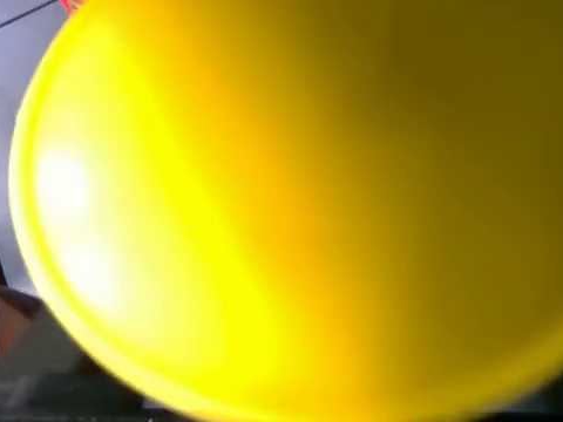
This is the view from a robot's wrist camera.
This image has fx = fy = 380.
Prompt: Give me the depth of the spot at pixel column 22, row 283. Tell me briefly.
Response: About 255 mm from the camera.

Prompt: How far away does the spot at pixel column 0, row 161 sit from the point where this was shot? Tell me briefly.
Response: Its depth is about 305 mm.

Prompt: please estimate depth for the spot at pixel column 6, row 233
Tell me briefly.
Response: About 274 mm from the camera.

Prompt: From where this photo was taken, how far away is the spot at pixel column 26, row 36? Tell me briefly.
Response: 370 mm from the camera.

